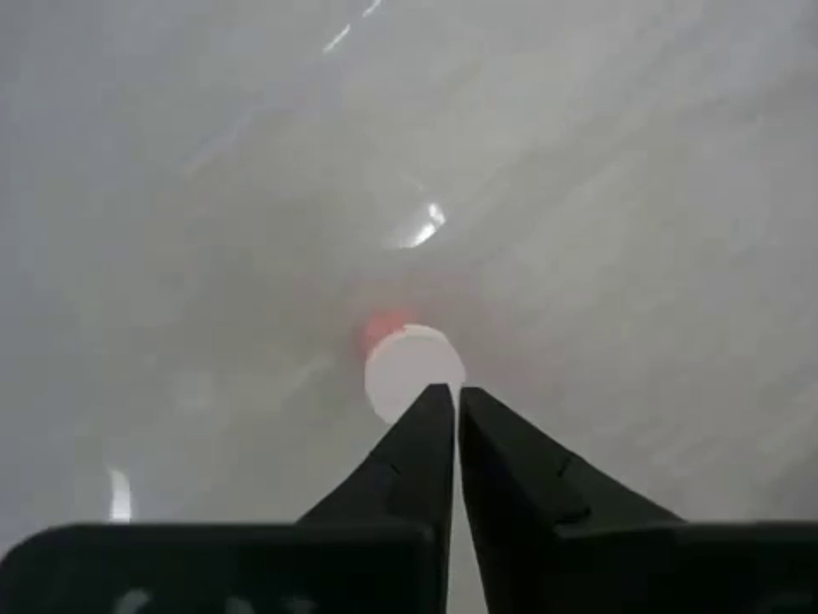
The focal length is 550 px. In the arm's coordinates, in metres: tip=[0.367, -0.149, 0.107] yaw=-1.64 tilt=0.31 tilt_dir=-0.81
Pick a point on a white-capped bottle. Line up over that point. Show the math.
White-capped bottle: pixel (411, 369)
Going straight down, the gripper lands at: (412, 363)
Error right in the image ≈ -0.001 m
Error up in the image ≈ -0.002 m
Image right, in the arm's axes = (cos(yaw), sin(yaw)) = (cos(-1.64), sin(-1.64)) = (-0.069, -0.998)
Image up, in the arm's axes = (-sin(yaw), cos(yaw)) = (0.998, -0.069)
Move = error right * image right + error up * image up = -0.001 * (-0.069, -0.998) + (-0.002) * (0.998, -0.069) = (-0.002, 0.001) m
Target = tip + move = (0.367, -0.149) + (-0.002, 0.001) = (0.365, -0.148) m
Length of the move = sqrt((-0.002)^2 + 0.001^2) = 0.002 m
Already lined up (within 0.02 m)? 0.002 < 0.02, so yes
